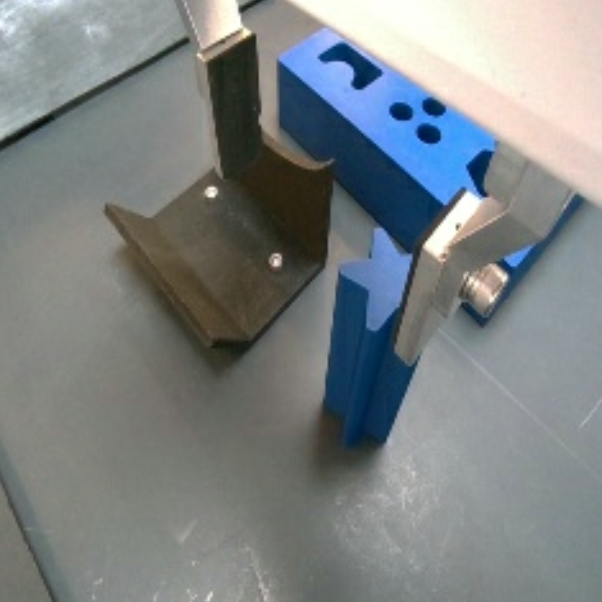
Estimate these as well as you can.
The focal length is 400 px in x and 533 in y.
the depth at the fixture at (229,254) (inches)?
11.7 in.
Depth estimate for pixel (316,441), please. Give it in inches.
The camera is 9.6 in from pixel (316,441).
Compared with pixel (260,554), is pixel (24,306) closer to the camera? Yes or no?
No
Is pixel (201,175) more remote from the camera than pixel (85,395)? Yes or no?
Yes
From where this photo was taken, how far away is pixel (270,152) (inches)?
About 11.0 in from the camera.
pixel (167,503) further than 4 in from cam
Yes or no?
Yes
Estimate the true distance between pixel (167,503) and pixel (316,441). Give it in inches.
About 3.5 in, straight-line.
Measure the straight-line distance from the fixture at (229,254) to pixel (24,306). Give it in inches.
~5.8 in
